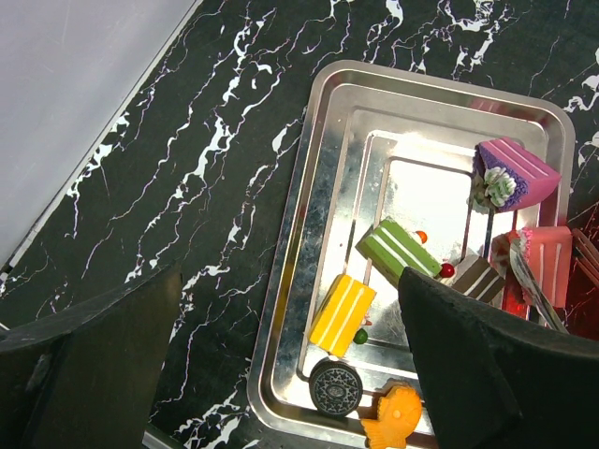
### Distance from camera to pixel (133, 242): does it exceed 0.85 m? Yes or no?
No

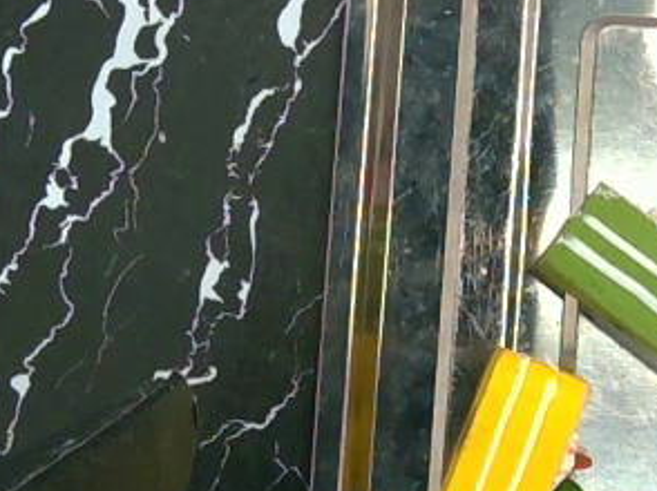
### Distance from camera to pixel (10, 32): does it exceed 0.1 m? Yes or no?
Yes

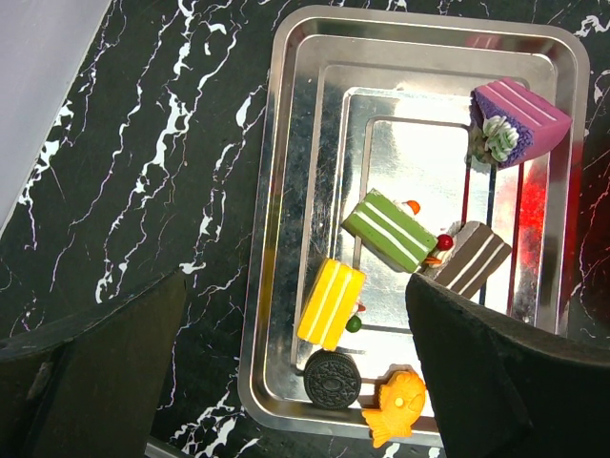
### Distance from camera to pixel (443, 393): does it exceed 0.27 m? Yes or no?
No

